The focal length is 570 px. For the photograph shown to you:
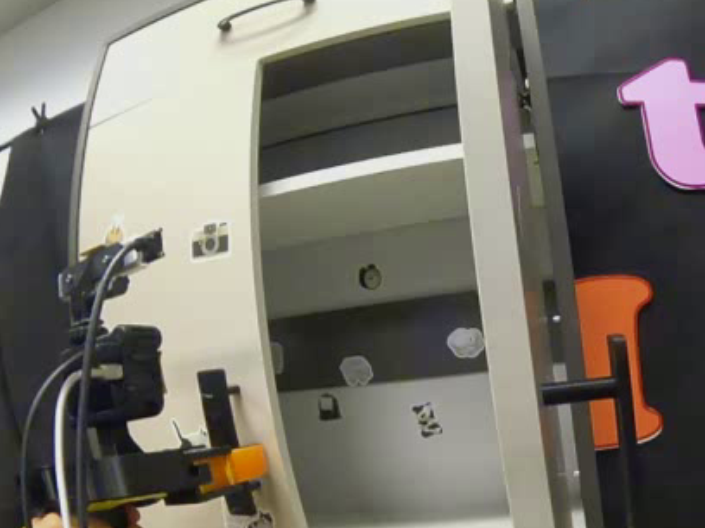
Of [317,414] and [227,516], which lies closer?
[227,516]

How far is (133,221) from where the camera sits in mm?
554

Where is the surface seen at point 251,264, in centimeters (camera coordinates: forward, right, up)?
(48.9, -9.1, 0.1)

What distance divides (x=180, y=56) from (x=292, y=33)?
0.491ft

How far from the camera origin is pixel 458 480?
2.092ft

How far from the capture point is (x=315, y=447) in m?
0.711

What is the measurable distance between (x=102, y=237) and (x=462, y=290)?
434 mm

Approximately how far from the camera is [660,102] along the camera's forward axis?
84.0cm

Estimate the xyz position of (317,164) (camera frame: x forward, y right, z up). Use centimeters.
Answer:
(77.0, -5.5, 15.6)

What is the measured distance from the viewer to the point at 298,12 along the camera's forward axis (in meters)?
0.545

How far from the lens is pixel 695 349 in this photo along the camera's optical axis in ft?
2.433

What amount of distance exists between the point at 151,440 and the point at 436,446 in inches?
13.85

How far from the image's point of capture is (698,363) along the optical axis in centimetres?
73.5

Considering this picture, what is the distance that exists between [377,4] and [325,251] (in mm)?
361

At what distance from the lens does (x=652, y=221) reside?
31.81 inches

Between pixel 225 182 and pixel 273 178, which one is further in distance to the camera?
pixel 273 178

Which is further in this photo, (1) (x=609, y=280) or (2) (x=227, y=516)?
(1) (x=609, y=280)

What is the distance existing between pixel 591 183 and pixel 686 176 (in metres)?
0.165

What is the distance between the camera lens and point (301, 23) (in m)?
0.538

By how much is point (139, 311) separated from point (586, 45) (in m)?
0.926

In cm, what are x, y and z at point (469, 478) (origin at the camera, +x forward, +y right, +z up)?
(63.3, 13.5, -30.5)
